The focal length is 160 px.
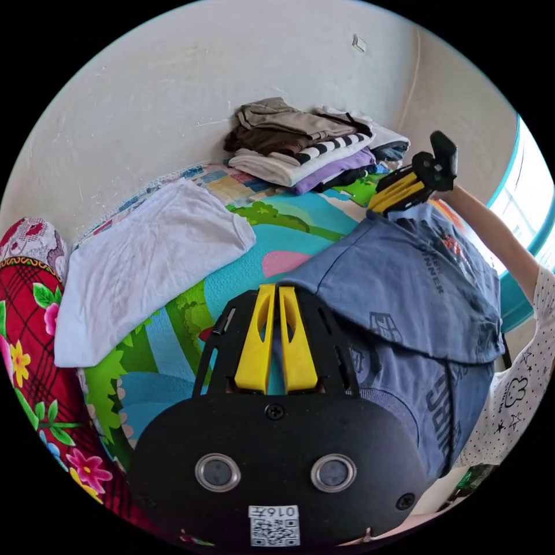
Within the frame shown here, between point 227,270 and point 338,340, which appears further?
point 227,270

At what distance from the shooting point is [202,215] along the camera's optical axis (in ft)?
0.829

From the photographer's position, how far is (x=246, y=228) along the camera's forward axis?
0.232 metres

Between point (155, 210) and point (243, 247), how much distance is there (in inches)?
10.12

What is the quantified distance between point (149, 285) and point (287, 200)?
11.98 inches

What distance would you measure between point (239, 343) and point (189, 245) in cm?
20.6

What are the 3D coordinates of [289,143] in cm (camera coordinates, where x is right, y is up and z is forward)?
(2.3, 31.3, 28.5)

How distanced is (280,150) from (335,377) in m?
0.411

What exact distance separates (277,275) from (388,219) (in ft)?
0.830

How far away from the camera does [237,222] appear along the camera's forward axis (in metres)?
0.239

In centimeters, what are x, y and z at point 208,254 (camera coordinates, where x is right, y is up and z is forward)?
(-10.2, 4.2, 21.8)

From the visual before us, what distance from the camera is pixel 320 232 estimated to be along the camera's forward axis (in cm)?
28.2

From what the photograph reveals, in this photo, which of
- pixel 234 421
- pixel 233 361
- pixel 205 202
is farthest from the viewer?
pixel 205 202

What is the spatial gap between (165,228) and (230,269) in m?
0.161

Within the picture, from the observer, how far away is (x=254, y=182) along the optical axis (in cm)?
37.7

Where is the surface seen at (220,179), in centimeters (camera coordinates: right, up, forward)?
(-16.8, 29.5, 38.9)

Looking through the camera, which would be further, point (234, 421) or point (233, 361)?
point (233, 361)

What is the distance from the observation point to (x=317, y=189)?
1.175ft

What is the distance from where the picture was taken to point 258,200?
32.5 cm

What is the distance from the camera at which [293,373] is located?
6.4 centimetres

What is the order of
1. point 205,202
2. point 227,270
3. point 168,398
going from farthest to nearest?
point 205,202, point 227,270, point 168,398

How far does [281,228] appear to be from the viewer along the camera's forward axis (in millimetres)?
279

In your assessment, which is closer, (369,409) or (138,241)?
(369,409)
